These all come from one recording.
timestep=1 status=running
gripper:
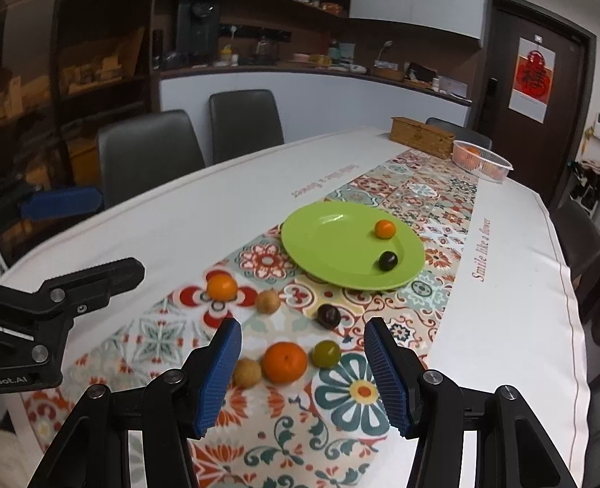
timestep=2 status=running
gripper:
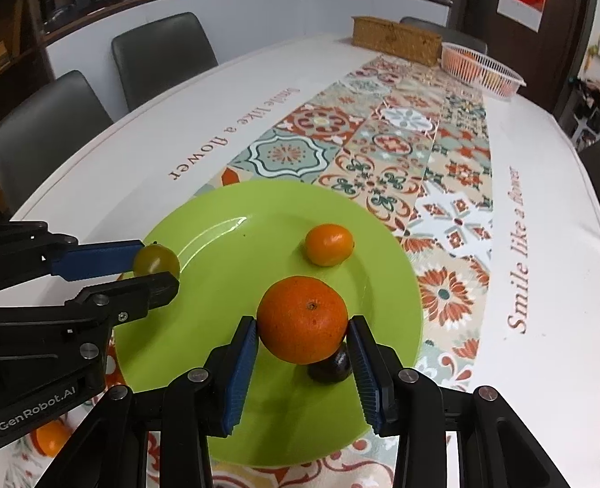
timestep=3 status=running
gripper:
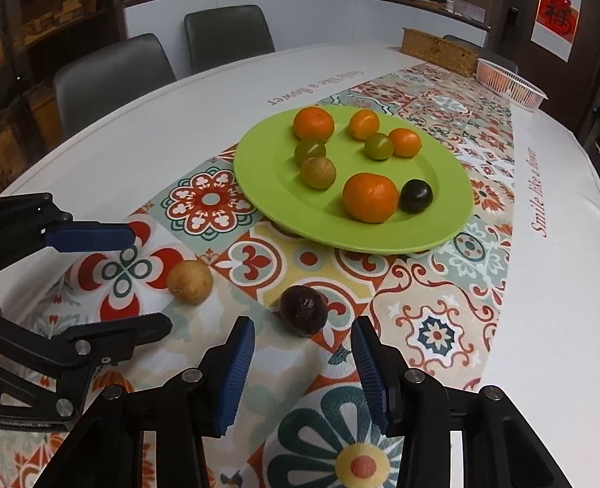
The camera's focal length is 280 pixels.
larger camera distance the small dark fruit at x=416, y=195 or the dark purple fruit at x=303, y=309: the small dark fruit
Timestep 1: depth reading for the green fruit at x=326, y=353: 9.9 inches
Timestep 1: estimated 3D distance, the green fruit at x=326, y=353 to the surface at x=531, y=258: 20.7 inches
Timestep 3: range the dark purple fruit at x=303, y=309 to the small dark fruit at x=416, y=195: 5.0 inches
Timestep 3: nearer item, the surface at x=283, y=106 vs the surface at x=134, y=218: the surface at x=134, y=218
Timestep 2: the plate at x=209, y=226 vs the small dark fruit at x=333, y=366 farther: the plate
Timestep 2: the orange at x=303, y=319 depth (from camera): 4.3 inches
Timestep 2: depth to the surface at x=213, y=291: 7.8 inches
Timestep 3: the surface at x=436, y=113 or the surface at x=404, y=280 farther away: the surface at x=436, y=113
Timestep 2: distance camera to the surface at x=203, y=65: 33.5 inches
